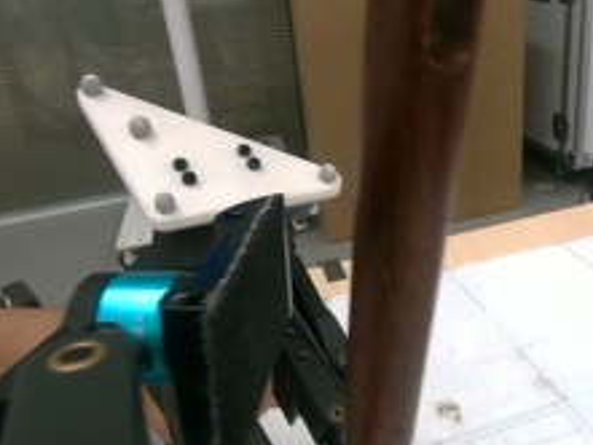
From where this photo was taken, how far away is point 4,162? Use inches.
100.4 in
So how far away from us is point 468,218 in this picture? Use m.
2.110 m
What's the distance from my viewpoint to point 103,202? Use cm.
268.3 cm
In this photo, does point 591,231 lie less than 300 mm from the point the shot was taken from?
no
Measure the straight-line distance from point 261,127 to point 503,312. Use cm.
221.5 cm
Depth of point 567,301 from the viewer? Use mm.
485 mm
